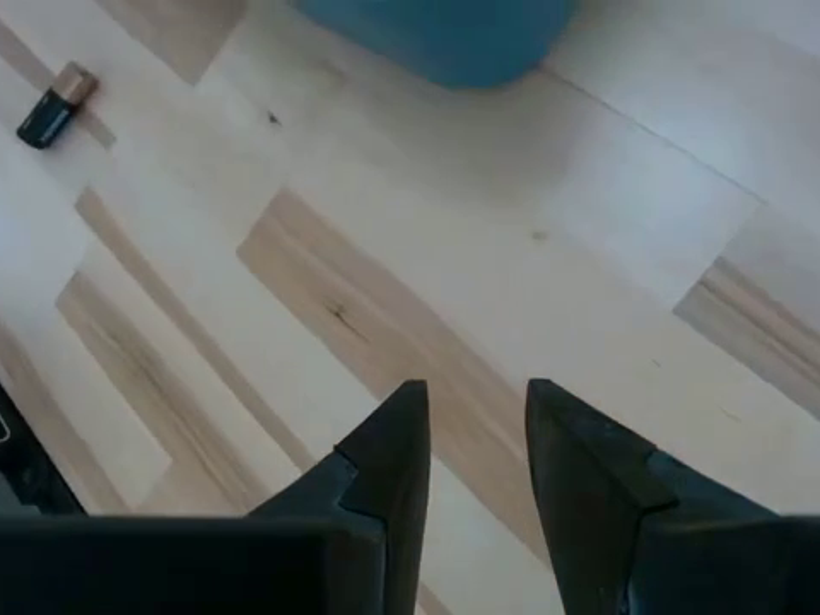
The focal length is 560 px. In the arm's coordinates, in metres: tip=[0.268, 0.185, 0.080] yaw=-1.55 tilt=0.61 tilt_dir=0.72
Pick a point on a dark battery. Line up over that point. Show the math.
Dark battery: pixel (74, 86)
Going straight down, the gripper lands at: (557, 392)
Error right in the image ≈ -0.234 m
Error up in the image ≈ 0.150 m
Image right, in the arm's axes = (cos(yaw), sin(yaw)) = (cos(-1.55), sin(-1.55)) = (0.021, -1.000)
Image up, in the arm's axes = (-sin(yaw), cos(yaw)) = (1.000, 0.021)
Move = error right · image right + error up · image up = -0.234 · (0.021, -1.000) + 0.150 · (1.000, 0.021) = (0.145, 0.237) m
New position = tip + move = (0.268, 0.185) + (0.145, 0.237) = (0.413, 0.422) m
Length of the move = √(0.145² + 0.237²) = 0.278 m
Lined up to begin with (within 0.02 m)? 0.278 ≥ 0.02, so no
